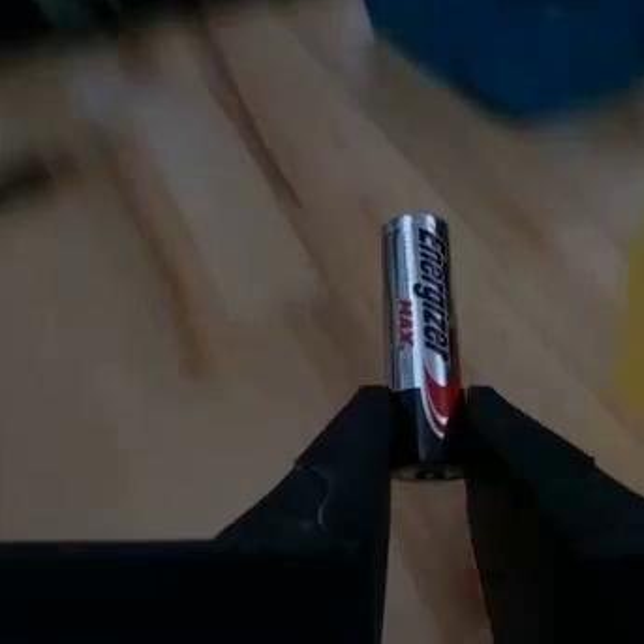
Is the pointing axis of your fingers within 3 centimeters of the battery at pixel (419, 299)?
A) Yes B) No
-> A
